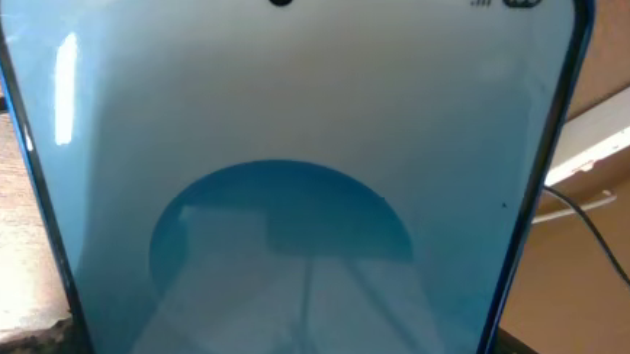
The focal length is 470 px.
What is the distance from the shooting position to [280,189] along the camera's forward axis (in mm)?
69

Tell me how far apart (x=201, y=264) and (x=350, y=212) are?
0.026m

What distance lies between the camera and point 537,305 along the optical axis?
70.7cm

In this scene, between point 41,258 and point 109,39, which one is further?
point 41,258

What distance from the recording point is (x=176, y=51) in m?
0.060

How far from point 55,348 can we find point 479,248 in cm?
7.2

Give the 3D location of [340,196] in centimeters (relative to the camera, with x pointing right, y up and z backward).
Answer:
(0.4, -0.3, -6.9)

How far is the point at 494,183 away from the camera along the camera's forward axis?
0.070 metres

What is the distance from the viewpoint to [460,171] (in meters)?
0.069

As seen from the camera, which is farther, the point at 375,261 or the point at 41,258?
the point at 41,258

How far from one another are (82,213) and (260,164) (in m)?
0.030

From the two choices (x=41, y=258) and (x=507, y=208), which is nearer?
(x=507, y=208)

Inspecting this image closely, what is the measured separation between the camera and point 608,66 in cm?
28.3

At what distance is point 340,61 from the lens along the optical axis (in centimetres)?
6.1

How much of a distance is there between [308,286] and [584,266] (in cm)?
72.5

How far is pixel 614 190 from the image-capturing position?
670mm

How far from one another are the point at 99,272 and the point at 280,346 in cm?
3.4

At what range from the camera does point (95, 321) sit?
8.2cm

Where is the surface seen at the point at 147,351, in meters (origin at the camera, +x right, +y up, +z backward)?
(-0.031, -0.032, -0.085)

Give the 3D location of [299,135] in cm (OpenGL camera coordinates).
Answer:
(-0.2, 0.6, -6.5)

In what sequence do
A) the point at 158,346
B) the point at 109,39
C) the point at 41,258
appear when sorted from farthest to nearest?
the point at 41,258
the point at 158,346
the point at 109,39

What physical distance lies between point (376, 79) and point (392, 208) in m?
0.019

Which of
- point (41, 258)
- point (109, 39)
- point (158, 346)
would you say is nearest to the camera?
point (109, 39)
